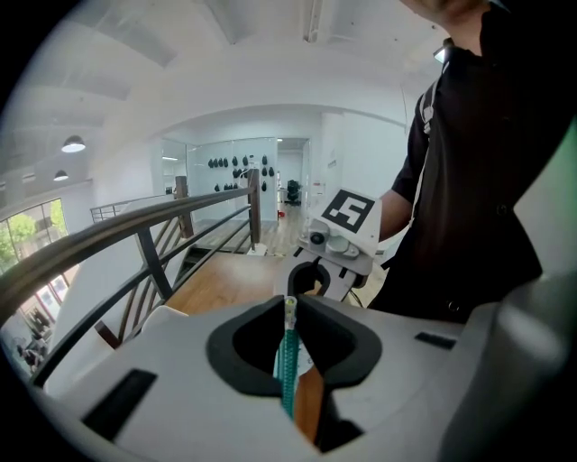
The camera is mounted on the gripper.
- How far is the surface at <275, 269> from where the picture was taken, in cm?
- 56.4 centimeters.
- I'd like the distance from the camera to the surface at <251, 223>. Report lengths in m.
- That's 1.792 meters.
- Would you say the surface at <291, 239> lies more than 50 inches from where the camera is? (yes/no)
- Yes
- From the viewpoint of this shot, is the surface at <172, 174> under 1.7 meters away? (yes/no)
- No
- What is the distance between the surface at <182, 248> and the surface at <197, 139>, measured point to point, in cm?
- About 399.2 centimeters, straight-line.
